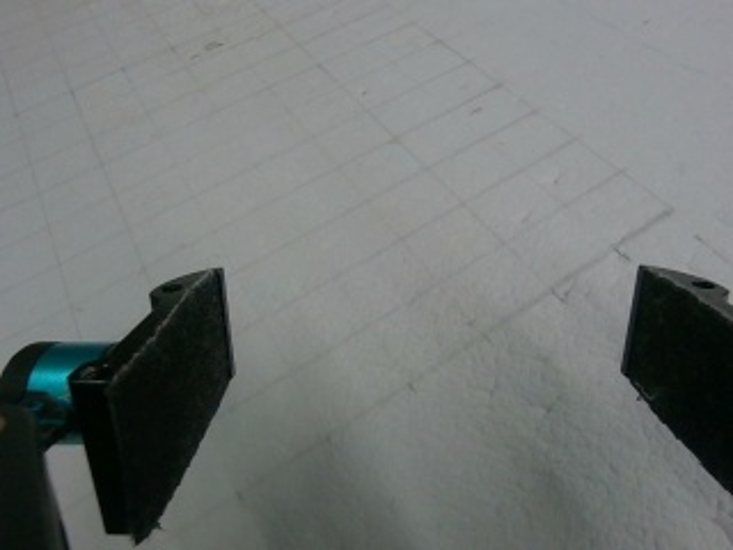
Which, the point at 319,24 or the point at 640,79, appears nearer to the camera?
the point at 640,79

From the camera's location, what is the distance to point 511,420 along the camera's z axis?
118 millimetres

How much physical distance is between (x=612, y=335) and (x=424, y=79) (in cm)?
12.2

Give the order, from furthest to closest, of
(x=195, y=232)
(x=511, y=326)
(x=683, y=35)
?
(x=683, y=35) → (x=195, y=232) → (x=511, y=326)

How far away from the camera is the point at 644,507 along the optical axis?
0.105 meters

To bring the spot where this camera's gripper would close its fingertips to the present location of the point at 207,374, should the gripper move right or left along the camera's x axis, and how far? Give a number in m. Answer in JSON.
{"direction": "left", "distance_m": 0.039}

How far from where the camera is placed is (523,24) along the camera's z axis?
207 mm

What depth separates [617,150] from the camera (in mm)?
162

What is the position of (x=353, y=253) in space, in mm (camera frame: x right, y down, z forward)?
(-4, -7, 152)

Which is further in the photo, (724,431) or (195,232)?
(195,232)

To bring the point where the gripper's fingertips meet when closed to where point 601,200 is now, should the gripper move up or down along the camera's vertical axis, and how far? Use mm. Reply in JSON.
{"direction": "up", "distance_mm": 29}

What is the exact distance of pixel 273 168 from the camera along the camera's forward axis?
17.7 cm

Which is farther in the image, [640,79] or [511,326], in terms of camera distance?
[640,79]

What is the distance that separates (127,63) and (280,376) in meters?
0.180

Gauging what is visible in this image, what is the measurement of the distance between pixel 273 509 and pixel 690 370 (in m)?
0.090

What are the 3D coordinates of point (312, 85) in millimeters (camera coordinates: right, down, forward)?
(-22, -76, 201)

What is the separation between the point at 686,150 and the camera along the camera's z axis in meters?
0.158

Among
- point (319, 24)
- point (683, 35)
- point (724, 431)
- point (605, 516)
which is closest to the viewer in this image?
point (724, 431)

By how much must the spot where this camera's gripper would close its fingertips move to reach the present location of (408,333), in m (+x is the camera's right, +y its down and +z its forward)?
(0.001, 0.009, 0.023)

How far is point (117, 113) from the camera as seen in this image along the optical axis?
0.207m

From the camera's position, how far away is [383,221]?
0.518 feet

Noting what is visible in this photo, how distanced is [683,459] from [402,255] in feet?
0.283

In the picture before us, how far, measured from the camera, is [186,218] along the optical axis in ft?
0.553

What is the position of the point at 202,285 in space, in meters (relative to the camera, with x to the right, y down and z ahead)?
(-0.029, 0.002, 0.090)

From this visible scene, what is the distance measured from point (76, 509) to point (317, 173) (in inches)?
4.66

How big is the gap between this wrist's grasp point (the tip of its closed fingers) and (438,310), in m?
0.027
